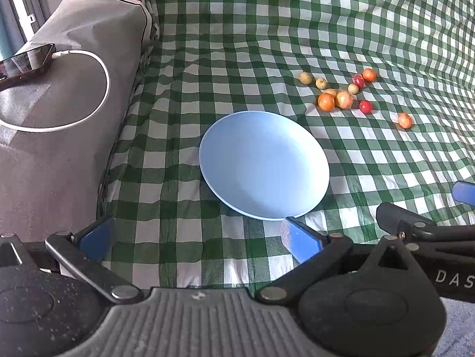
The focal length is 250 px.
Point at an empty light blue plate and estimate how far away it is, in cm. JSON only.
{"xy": [264, 165], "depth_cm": 36.2}
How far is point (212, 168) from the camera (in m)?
0.342
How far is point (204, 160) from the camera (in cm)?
34.3
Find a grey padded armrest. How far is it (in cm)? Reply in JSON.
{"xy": [38, 135], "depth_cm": 21.2}
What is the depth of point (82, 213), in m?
0.239
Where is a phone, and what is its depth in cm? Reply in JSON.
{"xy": [6, 73], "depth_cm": 23.0}
